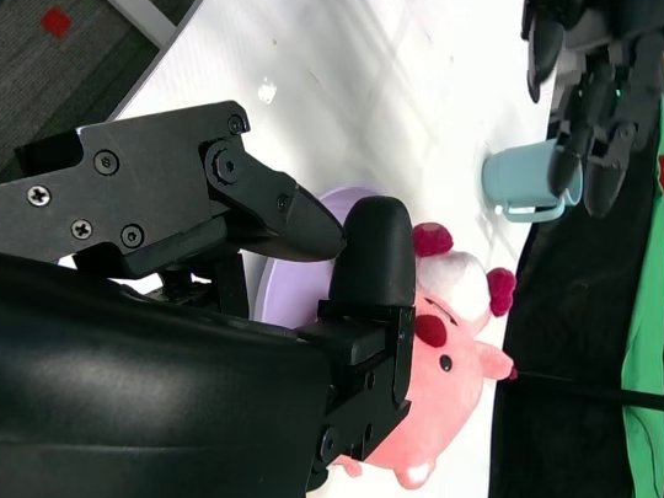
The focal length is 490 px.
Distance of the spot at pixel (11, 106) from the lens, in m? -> 0.824 metres.
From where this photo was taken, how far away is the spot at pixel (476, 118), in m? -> Looks like 0.610 metres.
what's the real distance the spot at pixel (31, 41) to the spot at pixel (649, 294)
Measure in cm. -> approx 131.7 centimetres
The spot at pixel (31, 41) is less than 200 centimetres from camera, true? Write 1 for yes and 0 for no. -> 1
